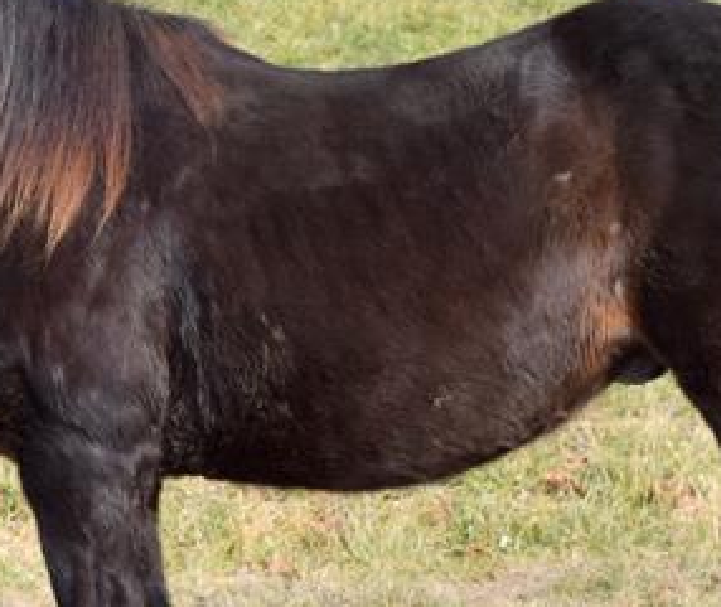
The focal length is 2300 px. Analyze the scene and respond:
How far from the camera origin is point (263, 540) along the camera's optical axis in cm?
879

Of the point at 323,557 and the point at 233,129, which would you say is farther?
the point at 323,557

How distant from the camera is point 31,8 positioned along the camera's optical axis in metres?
5.51

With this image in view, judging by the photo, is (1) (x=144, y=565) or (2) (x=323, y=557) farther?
(2) (x=323, y=557)

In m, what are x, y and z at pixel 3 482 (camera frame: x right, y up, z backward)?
(-1.49, -0.75, -9.56)

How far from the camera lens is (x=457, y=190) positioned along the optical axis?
17.8 ft

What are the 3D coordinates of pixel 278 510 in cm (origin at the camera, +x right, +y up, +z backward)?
(-32, -82, -907)

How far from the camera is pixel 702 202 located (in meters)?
5.28

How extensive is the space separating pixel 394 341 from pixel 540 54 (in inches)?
30.6

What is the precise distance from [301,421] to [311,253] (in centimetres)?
40

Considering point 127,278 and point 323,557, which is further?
point 323,557

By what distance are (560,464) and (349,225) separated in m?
4.19

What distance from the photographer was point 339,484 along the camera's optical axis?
18.2 ft

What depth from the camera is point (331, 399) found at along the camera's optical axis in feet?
17.8

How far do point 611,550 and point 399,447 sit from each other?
3.21 meters

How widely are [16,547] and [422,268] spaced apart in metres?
4.04

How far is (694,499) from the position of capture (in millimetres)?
8953

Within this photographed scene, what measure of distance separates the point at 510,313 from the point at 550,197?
11.3 inches

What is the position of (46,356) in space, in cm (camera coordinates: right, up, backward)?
(-72, -12, -524)

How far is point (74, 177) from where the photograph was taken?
5.33 m

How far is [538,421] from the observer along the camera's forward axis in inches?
216
